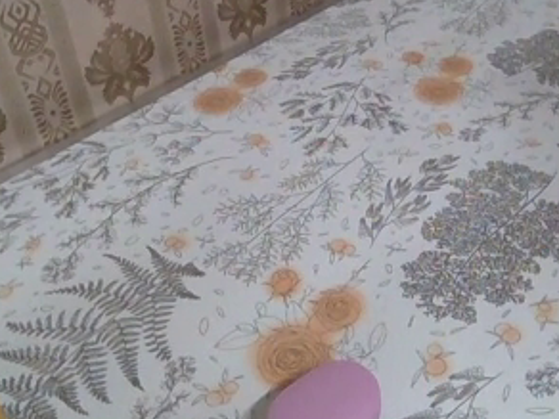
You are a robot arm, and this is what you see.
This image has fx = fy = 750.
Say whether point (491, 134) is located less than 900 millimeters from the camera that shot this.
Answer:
yes
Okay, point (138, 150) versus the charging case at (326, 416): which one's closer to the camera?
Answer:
the charging case at (326, 416)
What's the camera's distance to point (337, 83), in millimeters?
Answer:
622 millimeters
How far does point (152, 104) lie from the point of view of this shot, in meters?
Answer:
0.621 meters
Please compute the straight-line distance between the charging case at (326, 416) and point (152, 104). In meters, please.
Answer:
0.343 meters
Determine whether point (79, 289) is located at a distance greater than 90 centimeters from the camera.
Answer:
no
